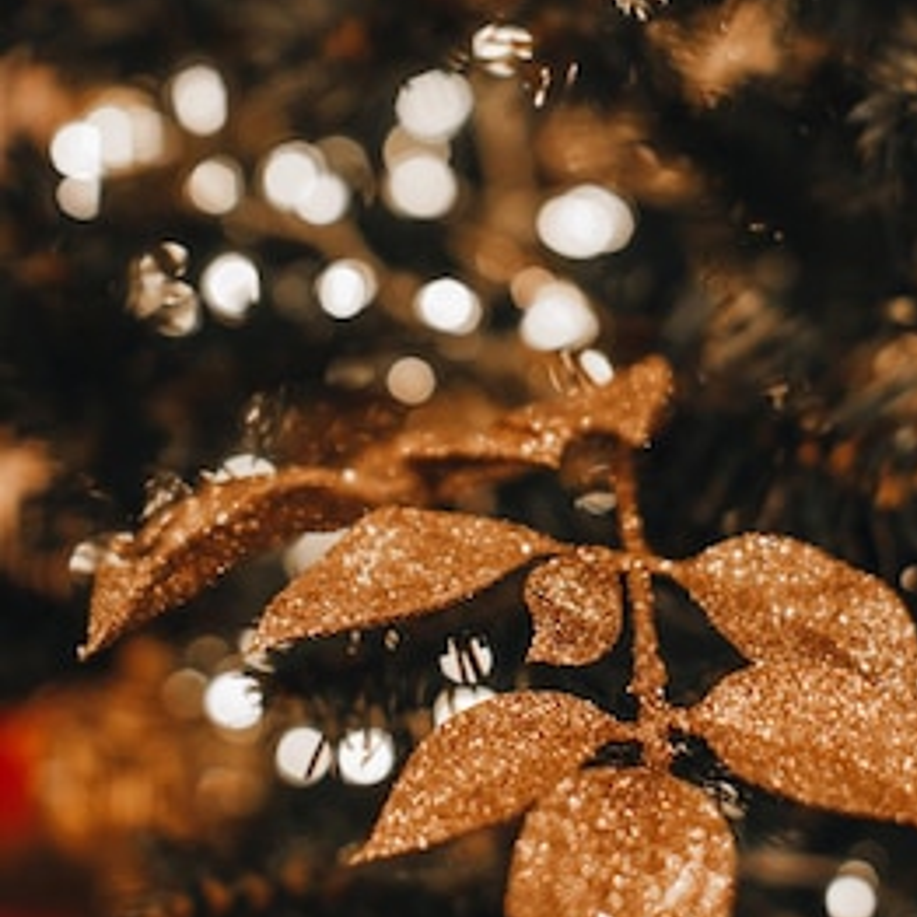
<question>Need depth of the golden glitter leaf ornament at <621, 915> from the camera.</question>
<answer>562 mm</answer>
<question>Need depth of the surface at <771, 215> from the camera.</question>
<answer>780 mm</answer>
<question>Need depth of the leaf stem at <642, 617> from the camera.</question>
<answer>610 mm</answer>
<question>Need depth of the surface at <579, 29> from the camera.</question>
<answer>759 mm</answer>
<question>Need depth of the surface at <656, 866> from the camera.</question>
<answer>566 mm</answer>
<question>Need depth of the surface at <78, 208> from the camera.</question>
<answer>880 mm</answer>
